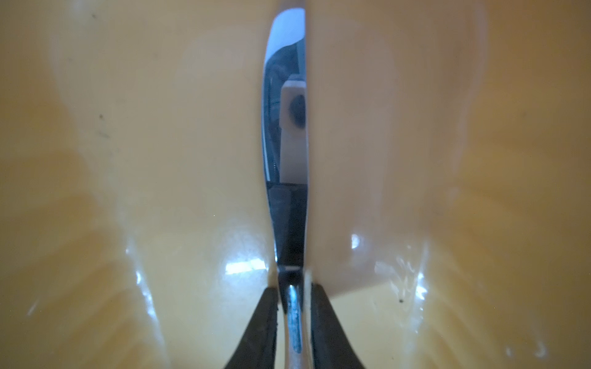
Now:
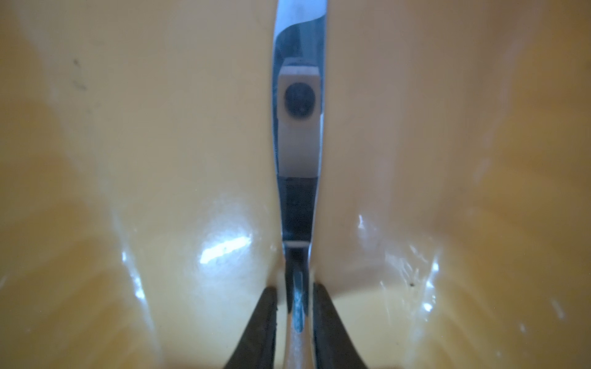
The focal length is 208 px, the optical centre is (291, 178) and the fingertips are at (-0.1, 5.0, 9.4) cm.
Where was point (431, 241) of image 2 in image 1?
[415, 253]
